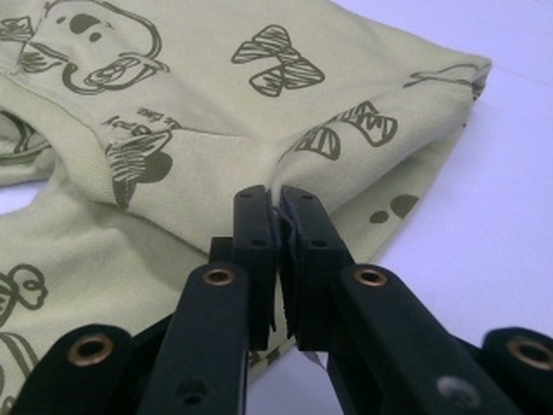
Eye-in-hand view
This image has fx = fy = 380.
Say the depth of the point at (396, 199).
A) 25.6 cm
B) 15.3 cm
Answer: B
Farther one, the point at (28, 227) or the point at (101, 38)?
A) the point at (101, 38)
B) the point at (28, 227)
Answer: A
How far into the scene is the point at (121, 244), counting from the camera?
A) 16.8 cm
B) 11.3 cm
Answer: B
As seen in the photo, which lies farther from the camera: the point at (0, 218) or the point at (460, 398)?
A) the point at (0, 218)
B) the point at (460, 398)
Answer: A
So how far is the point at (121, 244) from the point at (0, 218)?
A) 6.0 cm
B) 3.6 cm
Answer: B
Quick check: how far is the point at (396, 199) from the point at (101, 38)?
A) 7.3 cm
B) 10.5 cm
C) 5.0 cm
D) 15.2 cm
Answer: D
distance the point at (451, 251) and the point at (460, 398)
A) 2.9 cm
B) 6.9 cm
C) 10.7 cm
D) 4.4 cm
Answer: C
